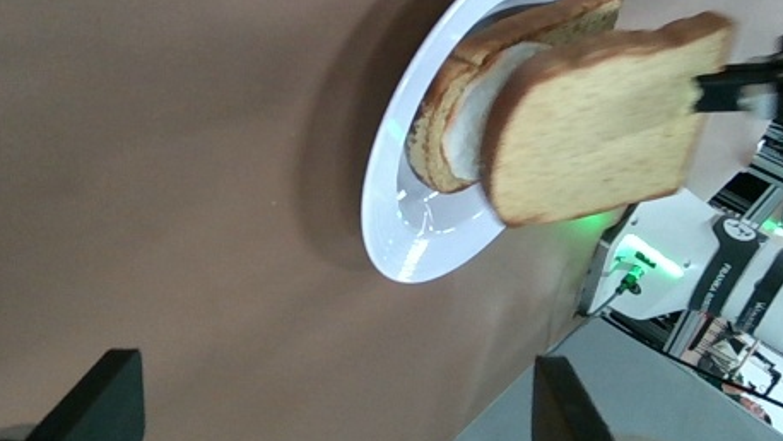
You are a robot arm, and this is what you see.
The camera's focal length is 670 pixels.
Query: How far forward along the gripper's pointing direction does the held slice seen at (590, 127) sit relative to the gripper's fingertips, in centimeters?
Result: Roughly 18.7 centimeters.
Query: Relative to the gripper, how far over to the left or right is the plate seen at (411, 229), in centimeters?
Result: 2.7 centimeters to the right.
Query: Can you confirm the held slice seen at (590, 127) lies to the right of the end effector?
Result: Yes.
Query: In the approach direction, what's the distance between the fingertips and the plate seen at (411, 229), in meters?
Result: Roughly 0.223 meters.
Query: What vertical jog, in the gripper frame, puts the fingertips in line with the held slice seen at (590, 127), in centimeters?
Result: 5.3 centimeters up.
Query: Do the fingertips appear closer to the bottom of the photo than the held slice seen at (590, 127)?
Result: Yes.
